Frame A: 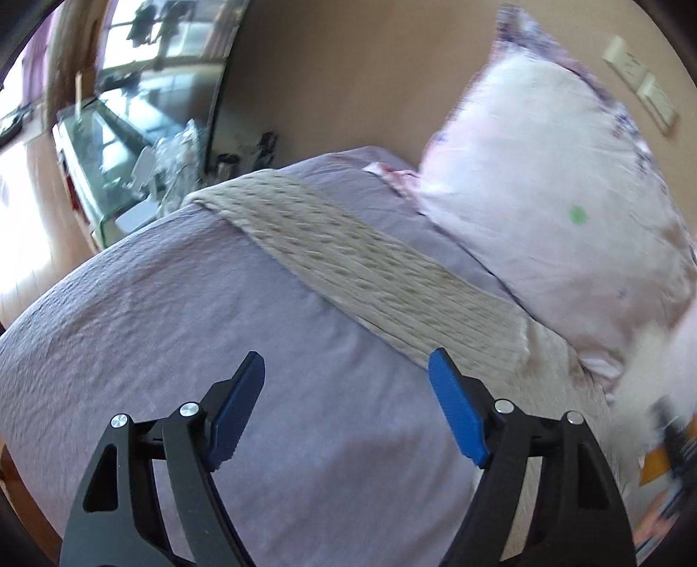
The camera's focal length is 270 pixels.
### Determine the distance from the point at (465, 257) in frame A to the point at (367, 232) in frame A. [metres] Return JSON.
{"result_m": 0.126}

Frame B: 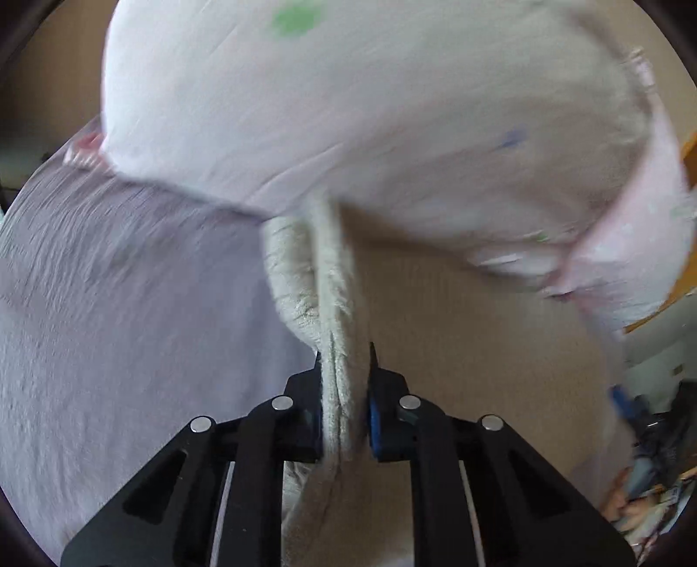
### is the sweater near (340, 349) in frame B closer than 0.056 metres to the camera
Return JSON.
{"result": false}

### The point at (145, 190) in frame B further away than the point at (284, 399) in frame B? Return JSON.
{"result": true}

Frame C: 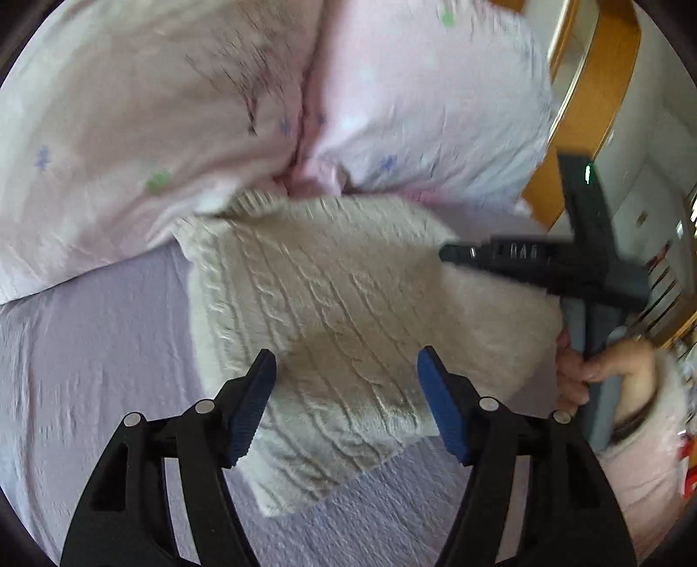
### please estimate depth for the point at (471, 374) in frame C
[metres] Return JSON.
{"result_m": 0.157}

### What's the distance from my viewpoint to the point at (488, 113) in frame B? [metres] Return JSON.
{"result_m": 0.106}

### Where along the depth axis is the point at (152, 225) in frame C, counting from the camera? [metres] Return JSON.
{"result_m": 0.170}

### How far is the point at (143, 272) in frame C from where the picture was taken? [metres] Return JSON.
{"result_m": 0.169}

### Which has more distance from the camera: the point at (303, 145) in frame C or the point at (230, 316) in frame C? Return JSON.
{"result": "point at (303, 145) in frame C"}

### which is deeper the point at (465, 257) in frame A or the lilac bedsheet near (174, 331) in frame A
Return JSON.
{"result": "point at (465, 257) in frame A"}

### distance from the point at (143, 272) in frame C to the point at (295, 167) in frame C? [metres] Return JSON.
{"result_m": 0.172}

